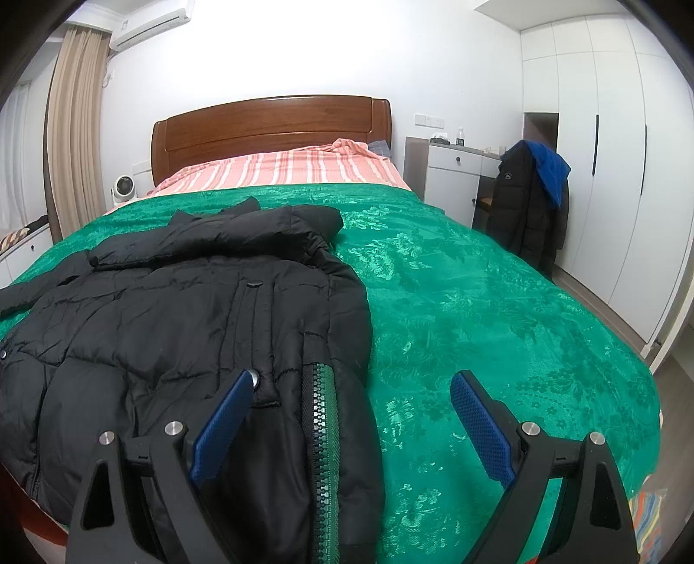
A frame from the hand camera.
| the striped pink sheet at [282, 169] distance from viewpoint | 140.0 cm. |
| the wooden headboard at [269, 125] distance from lens | 155.1 cm. |
